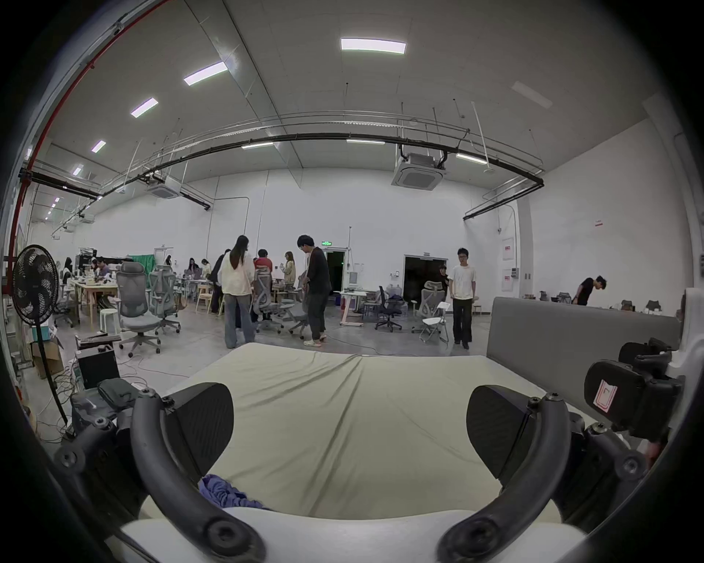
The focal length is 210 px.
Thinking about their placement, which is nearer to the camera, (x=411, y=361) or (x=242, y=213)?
(x=411, y=361)

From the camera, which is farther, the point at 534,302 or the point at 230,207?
the point at 230,207

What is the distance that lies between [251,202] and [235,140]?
2.883m

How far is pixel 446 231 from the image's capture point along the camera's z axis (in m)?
7.097

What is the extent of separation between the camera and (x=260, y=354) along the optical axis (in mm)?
1319

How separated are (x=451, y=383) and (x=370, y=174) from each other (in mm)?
7616

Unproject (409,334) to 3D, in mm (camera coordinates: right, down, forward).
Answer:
(1227, 1115, 4263)

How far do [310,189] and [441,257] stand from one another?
5.416m

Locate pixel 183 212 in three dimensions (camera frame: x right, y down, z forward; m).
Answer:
(-7.459, -3.104, 6.909)

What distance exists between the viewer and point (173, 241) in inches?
273.29

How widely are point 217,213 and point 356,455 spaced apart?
30.253 ft

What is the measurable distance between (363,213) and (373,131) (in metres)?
3.088

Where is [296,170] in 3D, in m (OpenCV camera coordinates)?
(-1.983, -4.030, 6.632)

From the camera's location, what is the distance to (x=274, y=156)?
6.139 meters

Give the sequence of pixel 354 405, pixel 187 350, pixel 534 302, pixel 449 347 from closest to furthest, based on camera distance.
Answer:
pixel 354 405, pixel 534 302, pixel 187 350, pixel 449 347

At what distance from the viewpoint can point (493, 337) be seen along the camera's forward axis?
1.398 metres

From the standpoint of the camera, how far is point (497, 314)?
1.389 m

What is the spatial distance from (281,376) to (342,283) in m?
6.225

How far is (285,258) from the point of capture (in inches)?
283.04

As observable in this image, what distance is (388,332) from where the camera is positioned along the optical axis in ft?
14.535

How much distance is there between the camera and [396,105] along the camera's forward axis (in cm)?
349.6

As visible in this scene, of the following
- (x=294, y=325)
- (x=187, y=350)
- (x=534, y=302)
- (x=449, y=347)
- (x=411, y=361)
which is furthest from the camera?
(x=294, y=325)

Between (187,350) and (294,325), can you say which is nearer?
(187,350)
